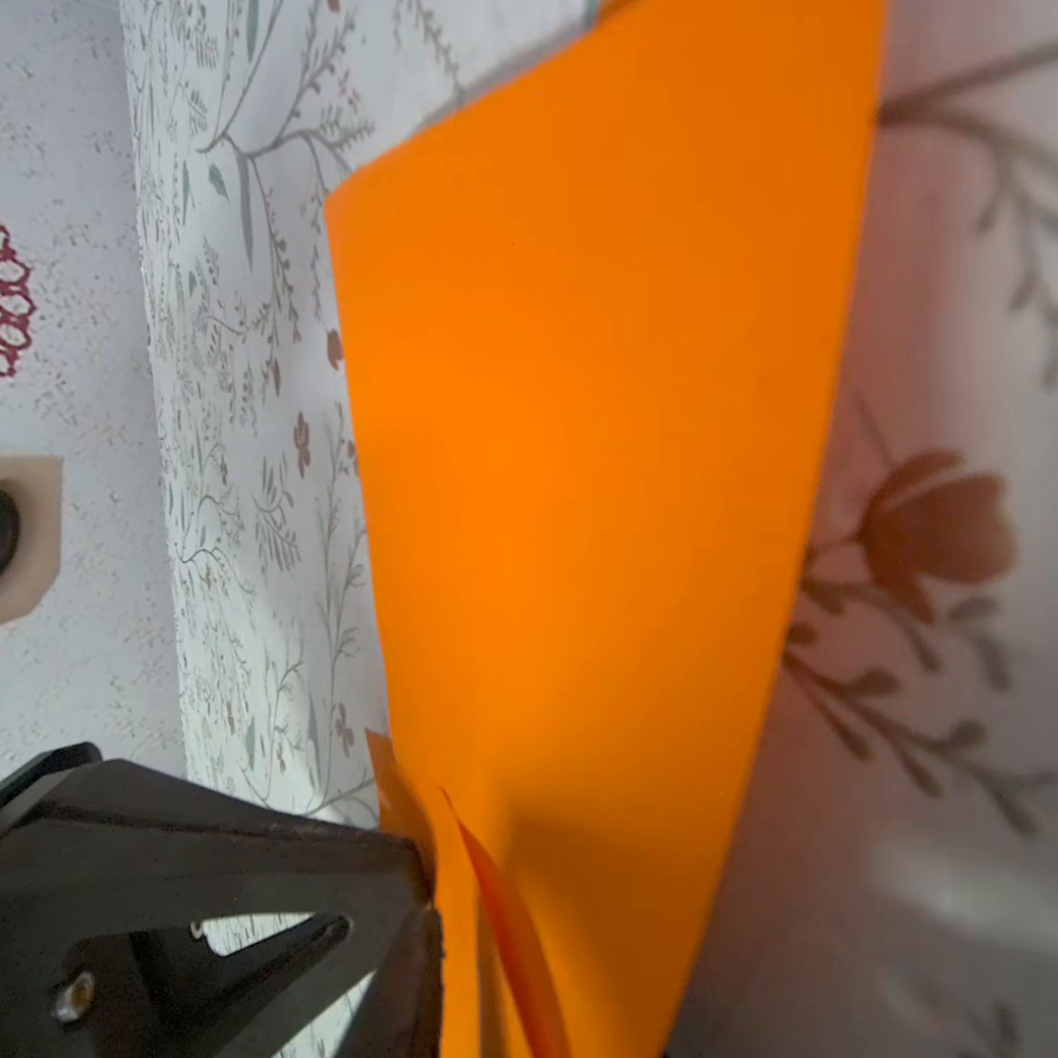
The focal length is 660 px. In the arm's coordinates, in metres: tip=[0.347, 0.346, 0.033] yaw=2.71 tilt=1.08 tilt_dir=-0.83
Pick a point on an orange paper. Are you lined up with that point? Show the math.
Orange paper: at (594, 253)
Spot straight below the gripper: (518, 938)
Offset right in the picture ≈ 0.016 m
Offset up in the picture ≈ 0.085 m
Picture right, in the arm's axes = (cos(yaw), sin(yaw)) = (cos(2.71), sin(2.71)) = (-0.908, 0.418)
Picture up, in the arm's axes = (-sin(yaw), cos(yaw)) = (-0.418, -0.908)
Move = offset right × picture right + offset up × picture up = 0.016 × (-0.908, 0.418) + 0.085 × (-0.418, -0.908) = (-0.050, -0.070) m
Goal = tip + move = (0.347, 0.346) + (-0.050, -0.070) = (0.297, 0.276) m
Distance to move = √((-0.050)² + (-0.070)²) = 0.086 m
Lined up (within 0.02 m)? 0.086 ≥ 0.02, so no
